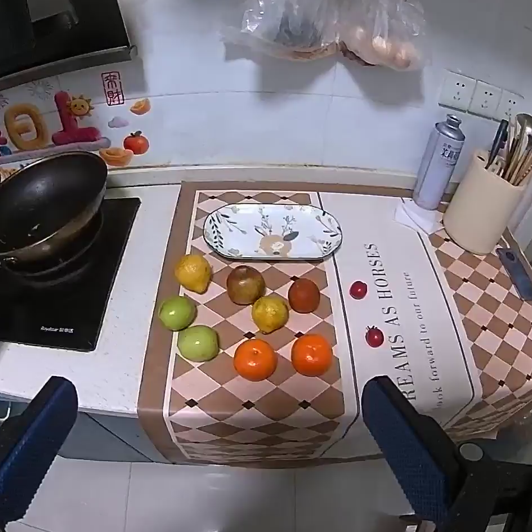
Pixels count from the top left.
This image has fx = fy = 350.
If both were moved onto an empty tray, which would take up less of its surface, the plate near (249,231) or the small orange near (255,358)?
A. the small orange
B. the plate
A
To correct an aim that landed on the black wok near (30,218) when the green fruit near (177,312) was the target, which way in the image should it move, left or right?
A. right
B. left
A
Gust hitting the green fruit near (177,312) on its centre-facing side: would it move right or left in the photo?
A. left
B. right
A
If this picture were projected onto a screen, which side would the black wok near (30,218) be on for the audience in front: left or right?
A. left
B. right
A
